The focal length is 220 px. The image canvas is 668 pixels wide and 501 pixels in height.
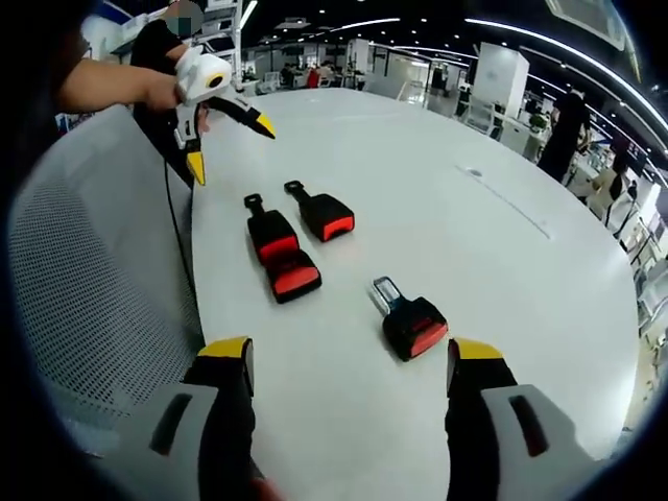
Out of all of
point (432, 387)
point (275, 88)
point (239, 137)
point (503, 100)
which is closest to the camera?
point (432, 387)

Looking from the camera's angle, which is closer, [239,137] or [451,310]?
[451,310]

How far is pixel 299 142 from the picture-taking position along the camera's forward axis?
0.529 m

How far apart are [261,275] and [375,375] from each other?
161mm

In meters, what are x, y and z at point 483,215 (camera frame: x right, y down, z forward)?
(0.266, -0.064, 0.353)

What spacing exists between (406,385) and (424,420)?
0.127 feet

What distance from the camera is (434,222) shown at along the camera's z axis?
0.323m

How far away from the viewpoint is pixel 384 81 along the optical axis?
140.4 centimetres

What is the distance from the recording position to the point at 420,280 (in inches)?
9.65

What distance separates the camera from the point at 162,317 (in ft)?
0.556

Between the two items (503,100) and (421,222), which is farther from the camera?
(503,100)

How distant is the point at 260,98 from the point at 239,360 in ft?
5.352

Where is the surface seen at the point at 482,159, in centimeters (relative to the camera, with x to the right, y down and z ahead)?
(48.0, -30.9, 59.9)

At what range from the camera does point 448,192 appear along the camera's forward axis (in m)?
0.396

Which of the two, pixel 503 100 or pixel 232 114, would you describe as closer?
pixel 232 114

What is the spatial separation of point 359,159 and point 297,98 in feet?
3.164

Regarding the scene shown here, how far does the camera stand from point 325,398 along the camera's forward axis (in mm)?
154

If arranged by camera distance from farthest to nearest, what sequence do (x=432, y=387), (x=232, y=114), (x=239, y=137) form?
(x=239, y=137) → (x=232, y=114) → (x=432, y=387)

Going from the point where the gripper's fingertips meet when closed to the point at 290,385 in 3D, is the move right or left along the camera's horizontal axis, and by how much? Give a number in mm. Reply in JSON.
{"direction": "left", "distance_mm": 48}

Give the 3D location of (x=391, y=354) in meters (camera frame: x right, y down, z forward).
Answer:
(0.046, 0.097, 0.185)

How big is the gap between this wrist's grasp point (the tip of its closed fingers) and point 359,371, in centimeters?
6.6

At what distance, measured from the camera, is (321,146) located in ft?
1.663

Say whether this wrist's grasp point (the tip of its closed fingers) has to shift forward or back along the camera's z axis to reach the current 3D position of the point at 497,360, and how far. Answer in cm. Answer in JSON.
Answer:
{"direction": "back", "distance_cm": 6.6}

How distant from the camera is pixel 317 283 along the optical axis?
22.1 centimetres

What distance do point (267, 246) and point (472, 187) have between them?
1.480 feet

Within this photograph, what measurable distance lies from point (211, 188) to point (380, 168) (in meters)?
0.349

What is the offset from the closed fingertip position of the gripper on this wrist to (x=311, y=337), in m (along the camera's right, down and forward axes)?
(-0.033, 0.020, 0.068)
